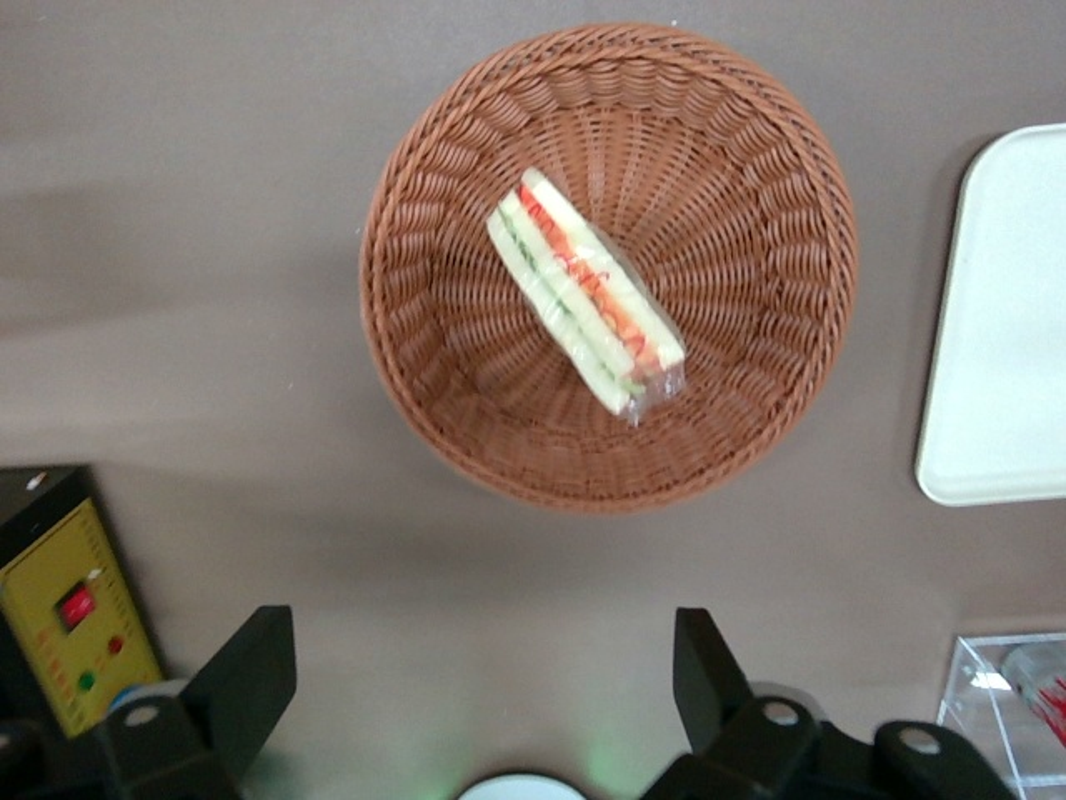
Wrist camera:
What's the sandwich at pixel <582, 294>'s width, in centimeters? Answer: 5.4 centimeters
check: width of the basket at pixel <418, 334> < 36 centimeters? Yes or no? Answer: yes
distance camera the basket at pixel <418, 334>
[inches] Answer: 16.5 inches
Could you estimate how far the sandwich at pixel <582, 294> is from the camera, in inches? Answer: 13.4 inches
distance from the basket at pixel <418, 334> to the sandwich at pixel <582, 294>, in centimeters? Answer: 12.8 centimeters
